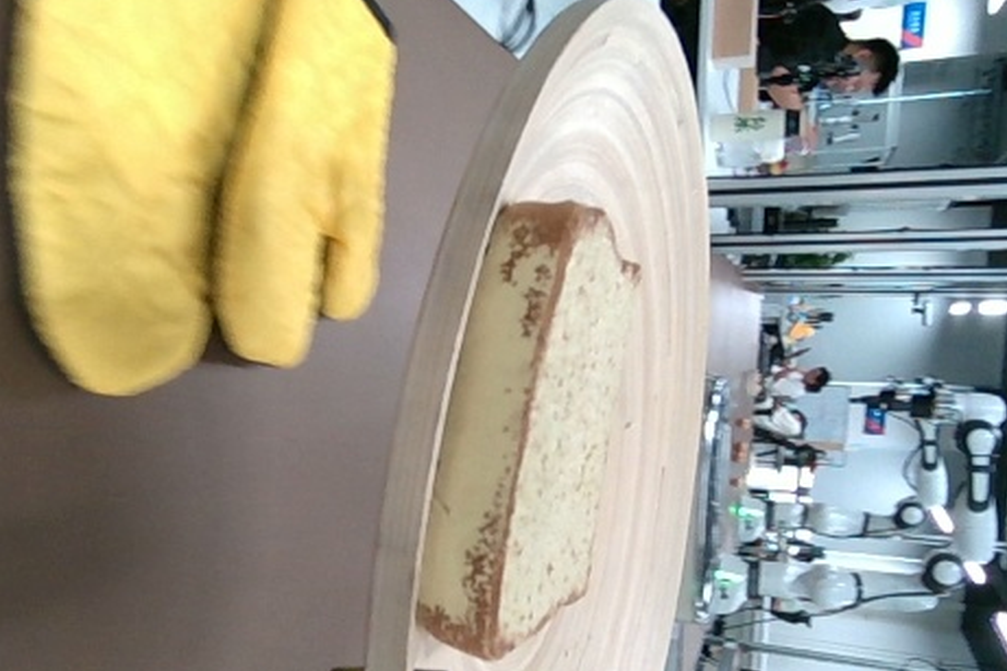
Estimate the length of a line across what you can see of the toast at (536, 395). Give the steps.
True span ≈ 9.8 cm
Edges: (485, 659), (574, 204)
Apparent span = √((574 − 485)² + (659 − 204)²) = 464 px
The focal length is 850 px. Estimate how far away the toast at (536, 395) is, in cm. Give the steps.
Depth = focal length × true span / apparent span = 850 × 9.8 / 464 = 18.0 cm
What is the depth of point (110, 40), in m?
0.31
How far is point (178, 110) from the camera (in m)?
0.34
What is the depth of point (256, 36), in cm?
37.7
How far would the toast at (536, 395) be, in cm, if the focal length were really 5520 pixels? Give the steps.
Depth = focal length × true span / apparent span = 5520 × 9.8 / 464 = 116.6 cm
